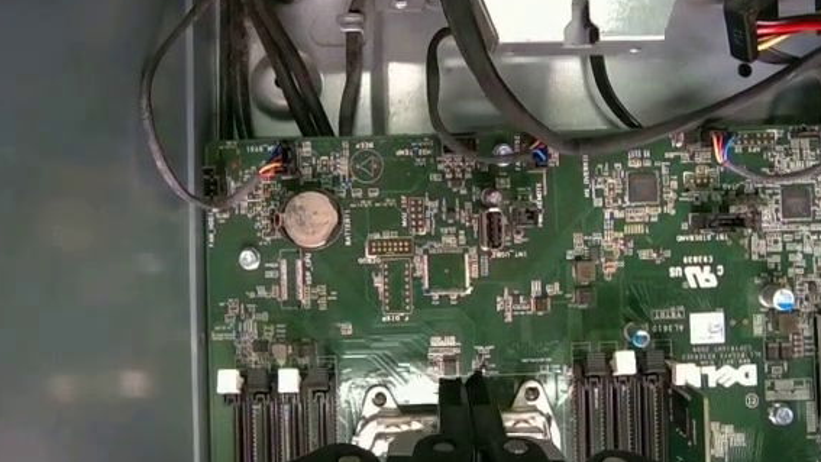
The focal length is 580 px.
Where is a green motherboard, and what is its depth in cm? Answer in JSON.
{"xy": [640, 290], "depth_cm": 21.2}
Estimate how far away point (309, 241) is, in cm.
20.5
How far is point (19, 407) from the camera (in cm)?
11.5
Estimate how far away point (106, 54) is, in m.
0.15
